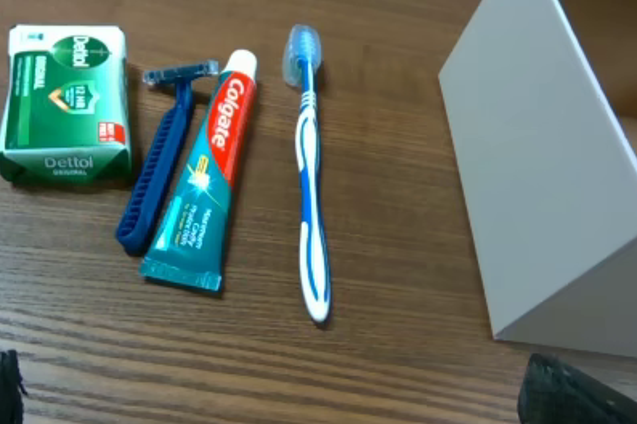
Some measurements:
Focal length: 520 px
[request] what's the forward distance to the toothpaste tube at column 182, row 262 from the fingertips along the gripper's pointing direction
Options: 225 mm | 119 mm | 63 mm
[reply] 119 mm
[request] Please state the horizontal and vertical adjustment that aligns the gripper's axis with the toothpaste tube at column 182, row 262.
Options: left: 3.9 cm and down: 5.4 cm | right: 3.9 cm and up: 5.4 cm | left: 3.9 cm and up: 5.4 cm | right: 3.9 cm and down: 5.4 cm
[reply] left: 3.9 cm and down: 5.4 cm
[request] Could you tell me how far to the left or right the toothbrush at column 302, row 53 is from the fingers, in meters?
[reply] Right: 0.016 m.
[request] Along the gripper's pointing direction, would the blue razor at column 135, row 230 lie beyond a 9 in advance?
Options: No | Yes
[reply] No
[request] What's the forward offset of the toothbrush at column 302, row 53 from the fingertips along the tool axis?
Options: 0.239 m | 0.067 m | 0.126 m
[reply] 0.239 m
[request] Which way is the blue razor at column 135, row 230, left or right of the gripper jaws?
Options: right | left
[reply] left
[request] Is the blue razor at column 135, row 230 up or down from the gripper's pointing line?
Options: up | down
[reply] down
